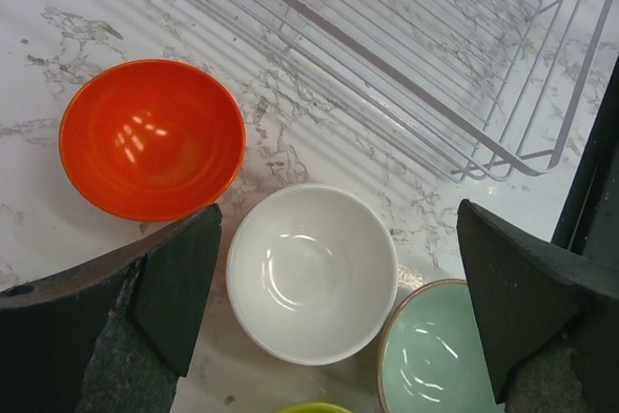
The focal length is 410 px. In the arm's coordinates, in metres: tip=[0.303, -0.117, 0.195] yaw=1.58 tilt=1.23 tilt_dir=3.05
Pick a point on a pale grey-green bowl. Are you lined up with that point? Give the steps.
Pale grey-green bowl: at (433, 370)
Where the gripper would land if lowered vertically: (283, 261)
Offset right in the picture: about 0.113 m
Offset up in the picture: about -0.078 m
Picture right, in the arm's axes = (cos(yaw), sin(yaw)) = (cos(1.58), sin(1.58)) = (-0.009, 1.000)
Picture up, in the arm's axes = (-sin(yaw), cos(yaw)) = (-1.000, -0.009)
Move = offset right * picture right + offset up * picture up = 0.113 * (-0.009, 1.000) + (-0.078) * (-1.000, -0.009) = (0.077, 0.114) m
Goal = tip + move = (0.303, -0.117) + (0.077, 0.114) = (0.380, -0.003) m
Distance to move = sqrt(0.077^2 + 0.114^2) = 0.138 m
Lined up (within 0.02 m)? 0.138 >= 0.02, so no
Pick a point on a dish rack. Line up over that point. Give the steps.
Dish rack: at (449, 28)
Where the gripper would land if lowered vertically: (283, 261)
Offset right in the picture: about 0.172 m
Offset up in the picture: about 0.252 m
Picture right, in the arm's axes = (cos(yaw), sin(yaw)) = (cos(1.58), sin(1.58)) = (-0.009, 1.000)
Picture up, in the arm's axes = (-sin(yaw), cos(yaw)) = (-1.000, -0.009)
Move = offset right * picture right + offset up * picture up = 0.172 * (-0.009, 1.000) + 0.252 * (-1.000, -0.009) = (-0.254, 0.170) m
Goal = tip + move = (0.303, -0.117) + (-0.254, 0.170) = (0.049, 0.053) m
Distance to move = sqrt((-0.254)^2 + 0.170^2) = 0.306 m
Lined up already (within 0.02 m)? 0.306 >= 0.02, so no
